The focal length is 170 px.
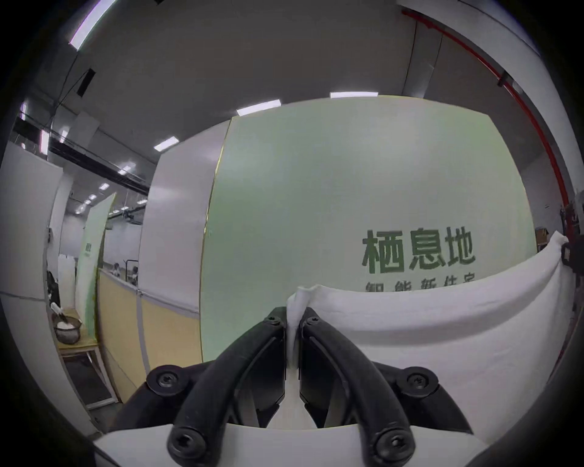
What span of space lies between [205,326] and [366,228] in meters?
0.47

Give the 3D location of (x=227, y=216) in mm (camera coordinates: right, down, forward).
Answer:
(-176, -48, 452)

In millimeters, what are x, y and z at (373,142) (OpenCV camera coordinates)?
(221, -251, 397)

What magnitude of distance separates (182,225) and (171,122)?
5422 millimetres

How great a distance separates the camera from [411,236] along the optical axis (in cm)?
32.3

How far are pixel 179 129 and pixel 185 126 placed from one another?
0.22 metres

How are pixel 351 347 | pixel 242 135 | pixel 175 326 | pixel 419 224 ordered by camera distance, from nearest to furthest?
pixel 351 347 → pixel 419 224 → pixel 175 326 → pixel 242 135

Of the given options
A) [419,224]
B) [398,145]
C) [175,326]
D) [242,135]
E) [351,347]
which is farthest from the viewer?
[242,135]

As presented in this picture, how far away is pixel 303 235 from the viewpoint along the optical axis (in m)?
0.39

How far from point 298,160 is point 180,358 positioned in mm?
715

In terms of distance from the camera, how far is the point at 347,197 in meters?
0.38

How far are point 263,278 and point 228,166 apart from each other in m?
0.37

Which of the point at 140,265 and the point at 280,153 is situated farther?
the point at 140,265

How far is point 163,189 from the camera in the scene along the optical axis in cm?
61.0

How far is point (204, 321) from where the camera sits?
1.290 feet

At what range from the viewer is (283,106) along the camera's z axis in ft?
1.70

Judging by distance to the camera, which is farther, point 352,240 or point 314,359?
point 352,240

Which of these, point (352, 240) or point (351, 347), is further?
point (352, 240)

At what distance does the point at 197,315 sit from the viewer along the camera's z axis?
0.41 meters

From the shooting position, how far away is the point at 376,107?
42.2 cm

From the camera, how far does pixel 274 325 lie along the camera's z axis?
0.277 ft

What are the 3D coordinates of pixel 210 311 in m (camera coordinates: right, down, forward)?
(-0.215, 0.203, 0.396)

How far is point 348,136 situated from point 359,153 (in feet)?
0.22
